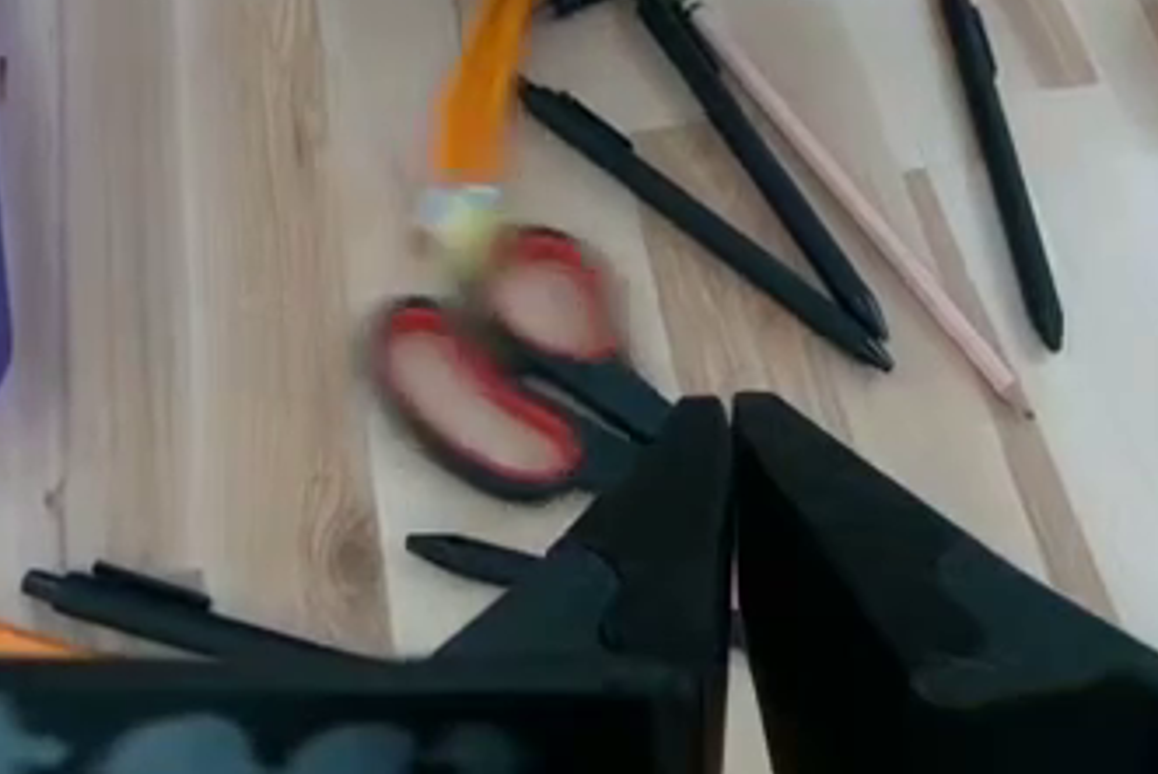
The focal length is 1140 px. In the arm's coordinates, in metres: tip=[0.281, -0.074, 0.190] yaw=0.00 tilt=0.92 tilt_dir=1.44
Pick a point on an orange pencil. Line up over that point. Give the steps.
Orange pencil: at (484, 57)
Spot straight below the gripper: (551, 753)
Error right in the picture ≈ -0.031 m
Error up in the picture ≈ 0.195 m
Picture right, in the arm's axes = (cos(yaw), sin(yaw)) = (cos(0.00), sin(0.00)) = (1.000, 0.000)
Picture up, in the arm's axes = (-sin(yaw), cos(yaw)) = (0.000, 1.000)
Move = error right · picture right + error up · picture up = -0.031 · (1.000, 0.000) + 0.195 · (0.000, 1.000) = (-0.031, 0.195) m
New position = tip + move = (0.281, -0.074) + (-0.031, 0.195) = (0.250, 0.121) m
Length of the move = √((-0.031)² + 0.195²) = 0.197 m
Lined up before the move (within 0.02 m)? 0.197 ≥ 0.02, so no
